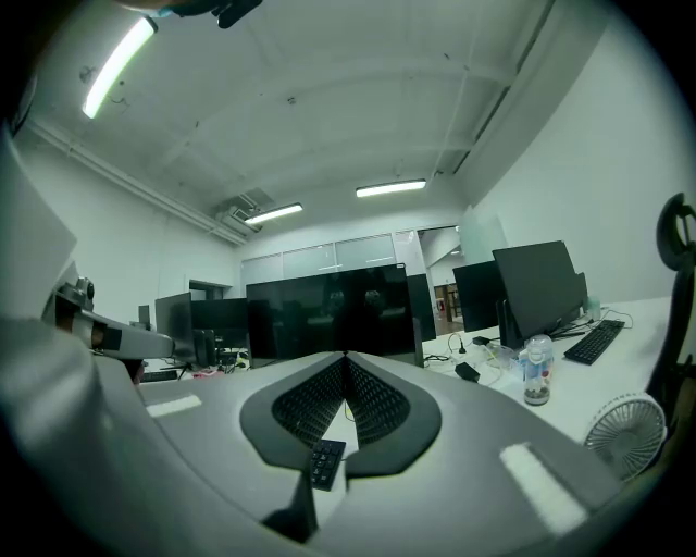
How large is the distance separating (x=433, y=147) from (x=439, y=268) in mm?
2221

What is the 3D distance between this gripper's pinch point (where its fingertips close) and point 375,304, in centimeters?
41.8

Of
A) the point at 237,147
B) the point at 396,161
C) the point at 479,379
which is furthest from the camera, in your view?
the point at 396,161

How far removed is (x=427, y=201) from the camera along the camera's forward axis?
10.023 ft

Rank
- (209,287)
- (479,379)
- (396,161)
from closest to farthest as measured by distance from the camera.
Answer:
(479,379), (396,161), (209,287)

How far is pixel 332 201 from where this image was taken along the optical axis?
3.37 meters

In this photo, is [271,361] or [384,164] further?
[384,164]

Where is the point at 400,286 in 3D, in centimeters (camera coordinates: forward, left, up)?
(50.8, -16.6, -4.2)

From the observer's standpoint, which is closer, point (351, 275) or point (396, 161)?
point (351, 275)

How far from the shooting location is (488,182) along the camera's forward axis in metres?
2.03

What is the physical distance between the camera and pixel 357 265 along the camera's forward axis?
122.19 inches

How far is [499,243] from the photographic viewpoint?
6.677 ft

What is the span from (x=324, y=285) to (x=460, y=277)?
741mm

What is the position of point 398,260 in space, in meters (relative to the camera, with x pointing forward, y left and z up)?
(2.979, -0.930, 0.240)

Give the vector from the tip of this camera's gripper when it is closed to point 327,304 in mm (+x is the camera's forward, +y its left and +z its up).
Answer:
(428, 62, -49)

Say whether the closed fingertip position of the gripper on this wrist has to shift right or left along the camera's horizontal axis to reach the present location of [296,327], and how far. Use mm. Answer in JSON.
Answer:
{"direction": "left", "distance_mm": 175}

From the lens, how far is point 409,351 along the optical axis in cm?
47.2

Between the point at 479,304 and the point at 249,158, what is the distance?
11.382 feet

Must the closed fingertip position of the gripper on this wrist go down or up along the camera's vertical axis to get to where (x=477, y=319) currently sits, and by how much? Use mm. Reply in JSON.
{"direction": "down", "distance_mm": 196}

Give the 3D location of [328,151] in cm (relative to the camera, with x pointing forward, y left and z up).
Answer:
(236.7, 33.1, 203.6)

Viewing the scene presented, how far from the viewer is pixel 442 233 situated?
3.01 metres

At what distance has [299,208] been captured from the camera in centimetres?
269.4

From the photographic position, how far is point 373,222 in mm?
3170

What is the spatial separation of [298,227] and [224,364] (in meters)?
3.08

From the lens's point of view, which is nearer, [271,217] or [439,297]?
[271,217]

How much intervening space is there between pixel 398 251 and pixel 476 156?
92.32 inches

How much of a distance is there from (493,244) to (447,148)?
5.858 ft
